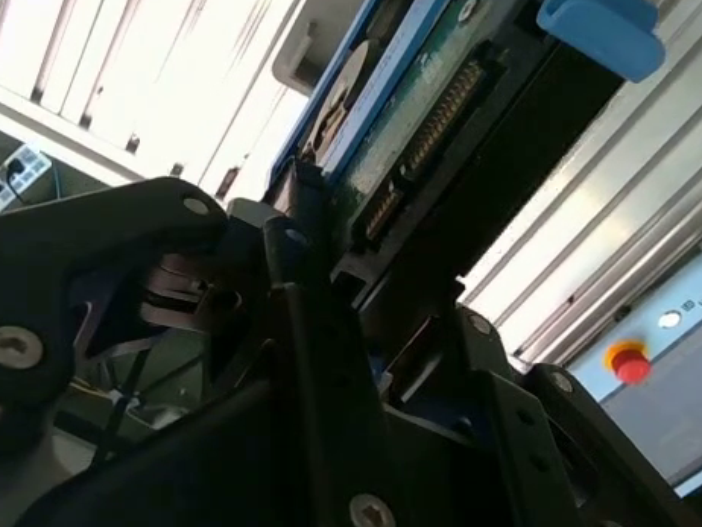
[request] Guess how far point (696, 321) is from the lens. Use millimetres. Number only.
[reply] 523
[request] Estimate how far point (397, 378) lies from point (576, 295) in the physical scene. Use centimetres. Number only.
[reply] 47.2
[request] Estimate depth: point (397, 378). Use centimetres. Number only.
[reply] 13.0
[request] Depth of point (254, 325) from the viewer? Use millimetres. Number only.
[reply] 100
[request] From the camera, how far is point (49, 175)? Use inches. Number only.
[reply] 53.6
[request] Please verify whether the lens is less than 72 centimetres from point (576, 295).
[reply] Yes
